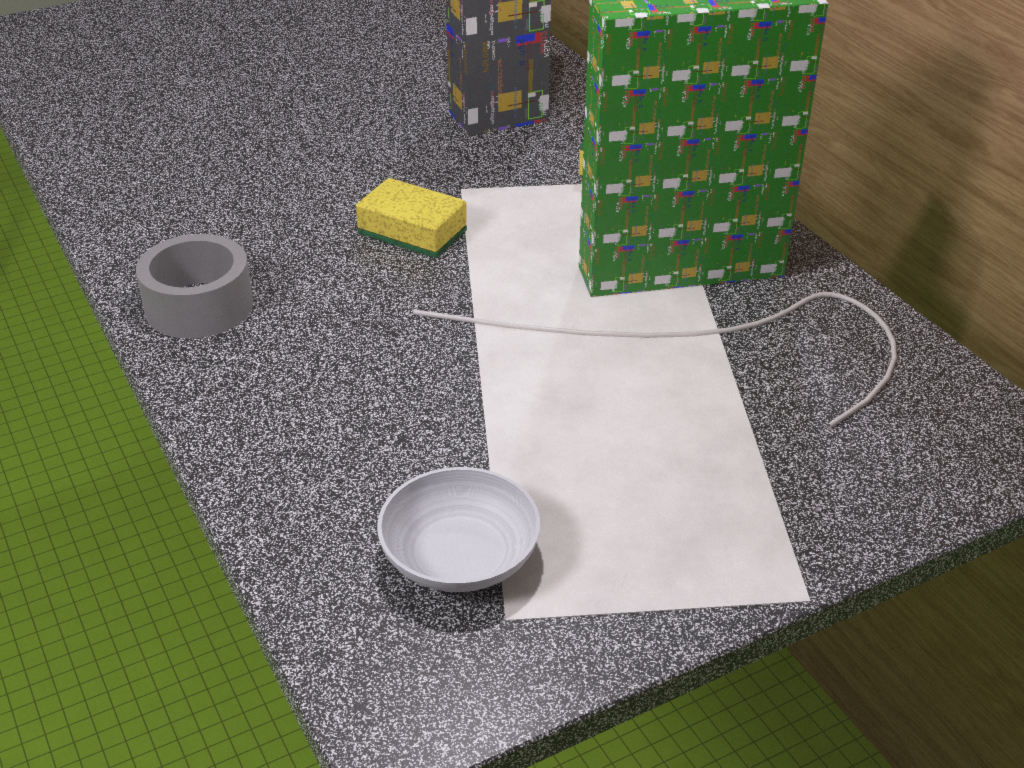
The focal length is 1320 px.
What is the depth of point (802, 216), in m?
1.630
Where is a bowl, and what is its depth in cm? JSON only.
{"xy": [458, 528], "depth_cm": 99.9}
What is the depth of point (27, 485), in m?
2.260
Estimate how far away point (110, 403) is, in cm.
243.1
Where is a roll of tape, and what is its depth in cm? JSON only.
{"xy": [191, 268], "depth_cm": 124.6}
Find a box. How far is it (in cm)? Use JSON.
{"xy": [694, 139], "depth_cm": 115.2}
